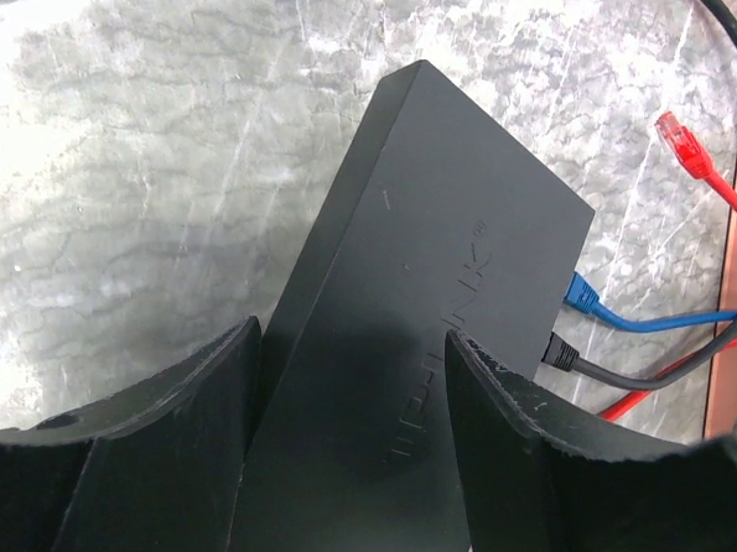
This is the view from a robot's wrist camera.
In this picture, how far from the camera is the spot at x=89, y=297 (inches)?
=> Around 5.2 inches.
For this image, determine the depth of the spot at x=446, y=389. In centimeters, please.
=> Maybe 15.8 centimeters.
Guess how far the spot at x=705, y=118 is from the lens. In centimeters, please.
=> Close to 28.0 centimeters.
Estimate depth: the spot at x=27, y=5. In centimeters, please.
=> The camera is 11.9 centimeters from the spot at x=27, y=5.
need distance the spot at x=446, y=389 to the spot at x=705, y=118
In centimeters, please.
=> Around 24.8 centimeters.
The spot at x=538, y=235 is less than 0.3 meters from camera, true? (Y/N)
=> Y
